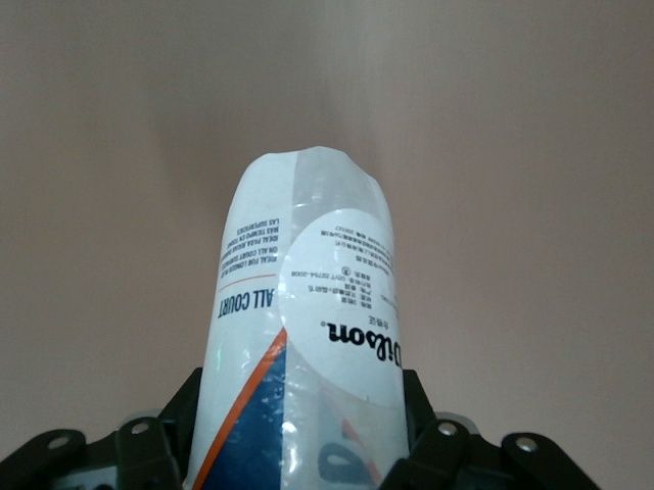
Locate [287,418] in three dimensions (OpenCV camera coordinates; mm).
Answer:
(-11, 44, 102)

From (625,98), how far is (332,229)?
0.254 metres

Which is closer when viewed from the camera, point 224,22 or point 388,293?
point 388,293

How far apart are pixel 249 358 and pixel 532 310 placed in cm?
23.5

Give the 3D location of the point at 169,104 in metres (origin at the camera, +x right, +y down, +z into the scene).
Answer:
(-0.117, -0.105, 0.285)

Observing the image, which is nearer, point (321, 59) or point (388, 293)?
point (388, 293)

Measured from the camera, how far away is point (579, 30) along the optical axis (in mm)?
262

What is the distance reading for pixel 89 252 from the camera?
0.977 feet

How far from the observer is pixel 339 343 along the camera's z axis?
11.4 centimetres

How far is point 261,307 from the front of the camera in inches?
4.70

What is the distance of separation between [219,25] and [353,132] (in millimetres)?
122

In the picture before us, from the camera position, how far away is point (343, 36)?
274 mm

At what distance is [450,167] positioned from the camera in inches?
10.82

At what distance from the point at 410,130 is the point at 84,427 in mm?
333

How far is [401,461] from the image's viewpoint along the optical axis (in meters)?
0.090

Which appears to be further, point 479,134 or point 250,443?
point 479,134

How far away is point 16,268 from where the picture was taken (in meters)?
0.303
